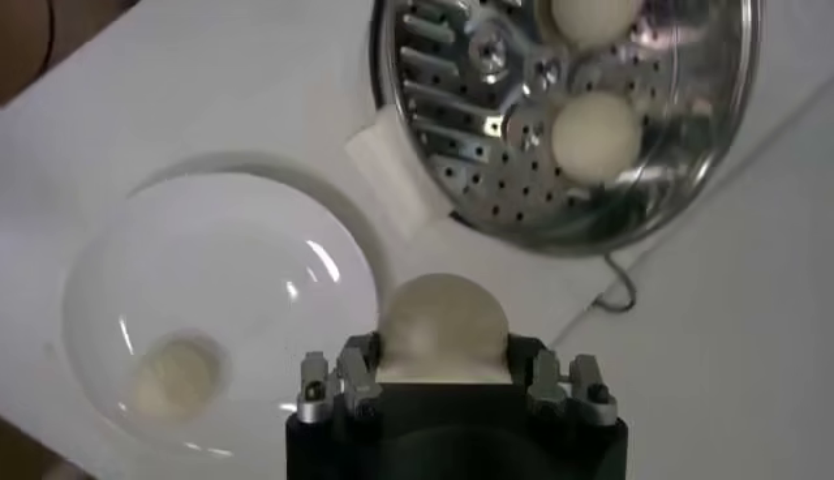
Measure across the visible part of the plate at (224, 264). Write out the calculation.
Physical size ~ 32.5 cm
Opposite edges: (118, 426), (303, 194)
Size in the image = sqrt((303 - 118)**2 + (426 - 194)**2) = 297 px
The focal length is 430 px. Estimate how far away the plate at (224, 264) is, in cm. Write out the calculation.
Depth = focal length * physical size / size in the image = 430 * 32.5 / 297 = 47.1 cm
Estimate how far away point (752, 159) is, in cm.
62.5
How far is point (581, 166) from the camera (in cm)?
36.1
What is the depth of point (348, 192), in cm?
48.6
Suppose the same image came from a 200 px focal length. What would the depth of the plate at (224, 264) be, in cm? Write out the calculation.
Depth = focal length * physical size / size in the image = 200 * 32.5 / 297 = 21.9 cm
